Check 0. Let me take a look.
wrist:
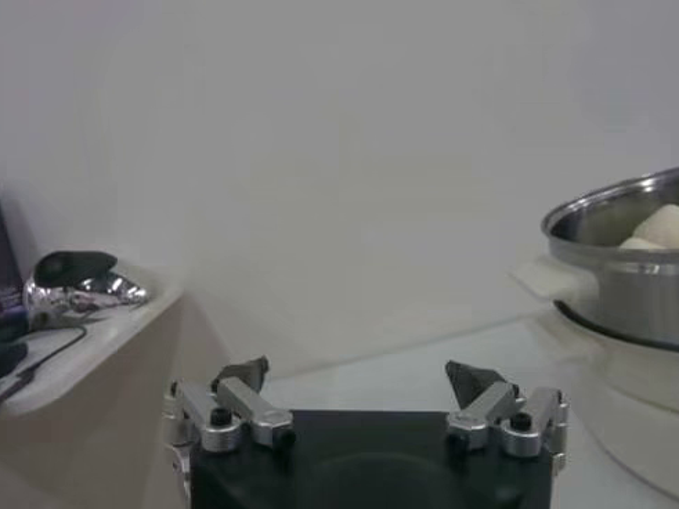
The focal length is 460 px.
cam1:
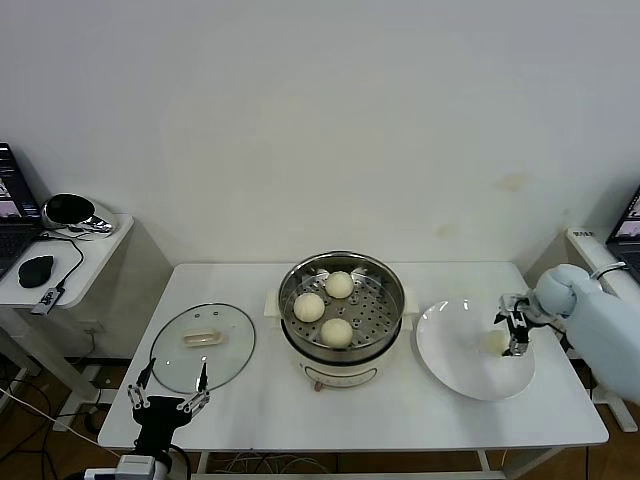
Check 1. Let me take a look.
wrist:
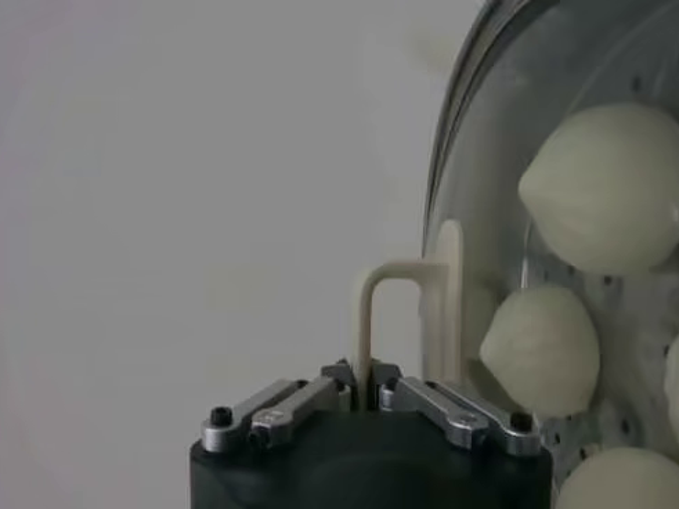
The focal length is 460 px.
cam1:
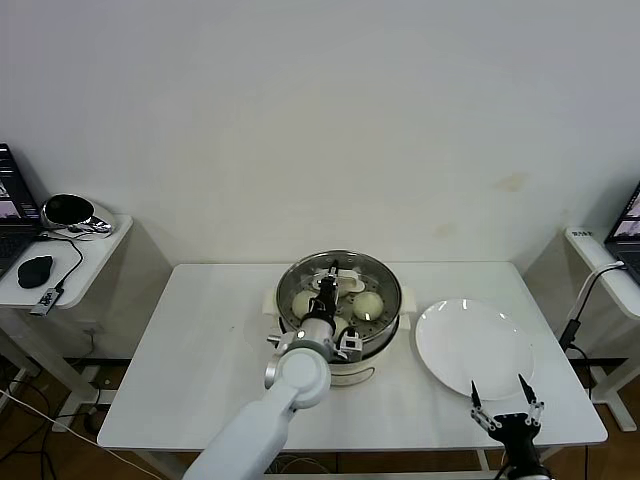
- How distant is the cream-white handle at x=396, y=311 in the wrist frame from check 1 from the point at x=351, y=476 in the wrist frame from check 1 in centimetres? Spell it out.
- Thirty-nine centimetres
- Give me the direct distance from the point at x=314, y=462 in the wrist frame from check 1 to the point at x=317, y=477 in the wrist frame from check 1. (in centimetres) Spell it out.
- One centimetre
